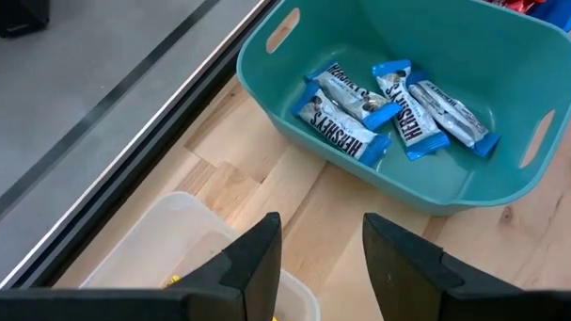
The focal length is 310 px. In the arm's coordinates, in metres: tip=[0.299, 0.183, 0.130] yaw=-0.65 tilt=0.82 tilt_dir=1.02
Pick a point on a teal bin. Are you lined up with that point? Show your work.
Teal bin: at (500, 57)
Going straight down, the gripper lands at: (330, 276)
Gap right in the image ≈ 0.139 m
Gap up in the image ≈ 0.147 m
Image right, in the arm's axes = (cos(yaw), sin(yaw)) = (cos(-0.65), sin(-0.65)) = (0.796, -0.605)
Image up, in the arm's axes = (-sin(yaw), cos(yaw)) = (0.605, 0.796)
Move = gap right × image right + gap up × image up = 0.139 × (0.796, -0.605) + 0.147 × (0.605, 0.796) = (0.200, 0.033) m
Goal = tip + move = (0.299, 0.183) + (0.200, 0.033) = (0.499, 0.216) m
Distance to move = √(0.200² + 0.033²) = 0.203 m
Lined up (within 0.02 m)? 0.203 ≥ 0.02, so no
